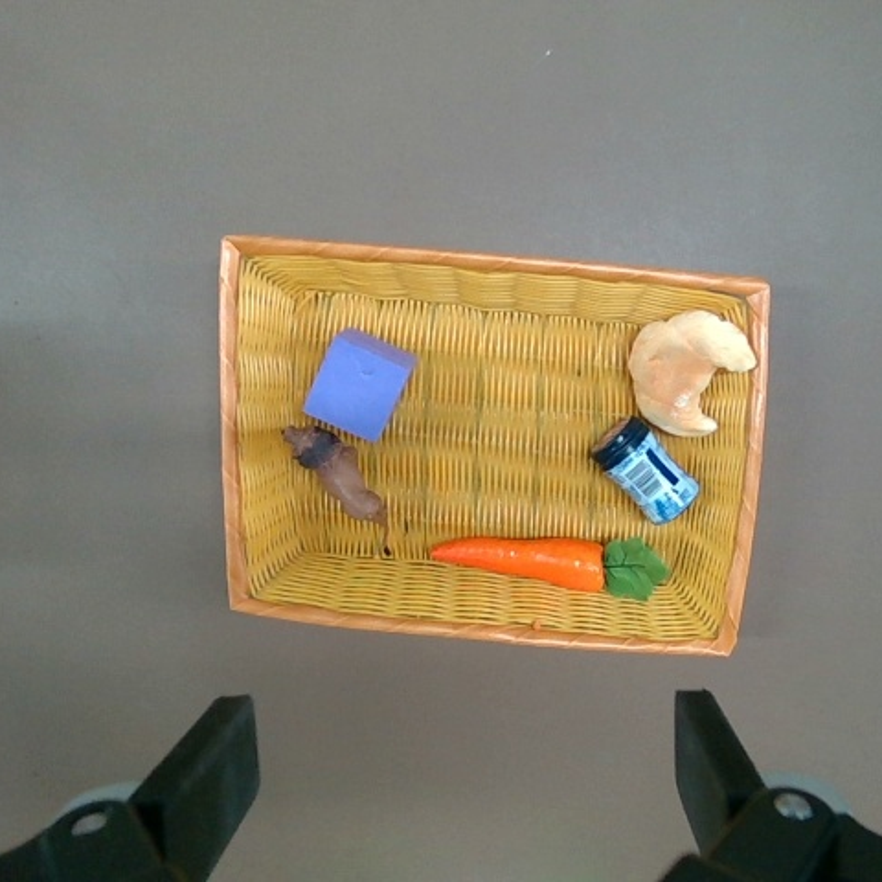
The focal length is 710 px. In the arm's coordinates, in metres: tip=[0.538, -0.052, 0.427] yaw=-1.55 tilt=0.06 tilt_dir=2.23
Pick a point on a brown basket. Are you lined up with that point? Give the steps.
Brown basket: at (520, 340)
Where the gripper would land: (521, 439)
Gap right in the image ≈ 0.001 m
Gap up in the image ≈ 0.079 m
Image right, in the arm's axes = (cos(yaw), sin(yaw)) = (cos(-1.55), sin(-1.55)) = (0.021, -1.000)
Image up, in the arm's axes = (-sin(yaw), cos(yaw)) = (1.000, 0.021)
Move = gap right · image right + gap up · image up = 0.001 · (0.021, -1.000) + 0.079 · (1.000, 0.021) = (0.079, 0.001) m
Target = tip + move = (0.538, -0.052) + (0.079, 0.001) = (0.617, -0.051) m
Length of the move = √(0.079² + 0.001²) = 0.079 m
Lined up (within 0.02 m)? 0.079 ≥ 0.02, so no
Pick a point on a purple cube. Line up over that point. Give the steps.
Purple cube: at (361, 377)
Where the gripper would land: (521, 439)
Gap right in the image ≈ -0.113 m
Gap up in the image ≈ 0.054 m
Image right, in the arm's axes = (cos(yaw), sin(yaw)) = (cos(-1.55), sin(-1.55)) = (0.021, -1.000)
Image up, in the arm's axes = (-sin(yaw), cos(yaw)) = (1.000, 0.021)
Move = gap right · image right + gap up · image up = -0.113 · (0.021, -1.000) + 0.054 · (1.000, 0.021) = (0.052, 0.114) m
Target = tip + move = (0.538, -0.052) + (0.052, 0.114) = (0.590, 0.062) m
Length of the move = √(0.052² + 0.114²) = 0.125 m
Already lined up (within 0.02 m)? 0.125 ≥ 0.02, so no
